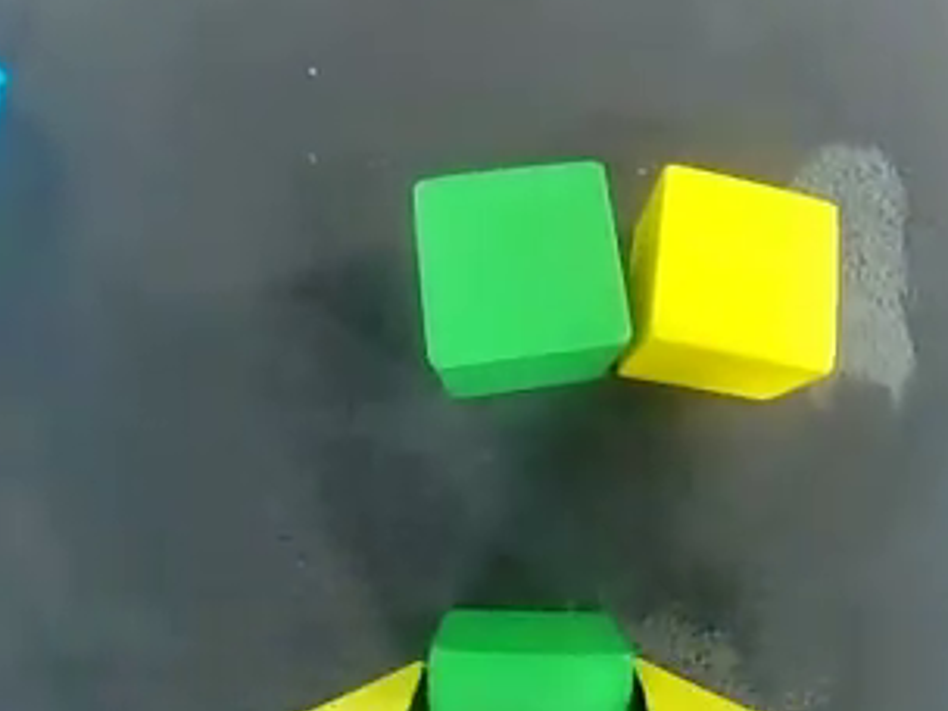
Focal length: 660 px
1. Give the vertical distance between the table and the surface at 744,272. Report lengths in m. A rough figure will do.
0.03
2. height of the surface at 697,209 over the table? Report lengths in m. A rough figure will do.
0.03
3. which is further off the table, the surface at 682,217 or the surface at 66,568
surface at 682,217
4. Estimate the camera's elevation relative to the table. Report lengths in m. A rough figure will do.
0.11
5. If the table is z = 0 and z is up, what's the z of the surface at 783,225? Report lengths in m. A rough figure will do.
0.03
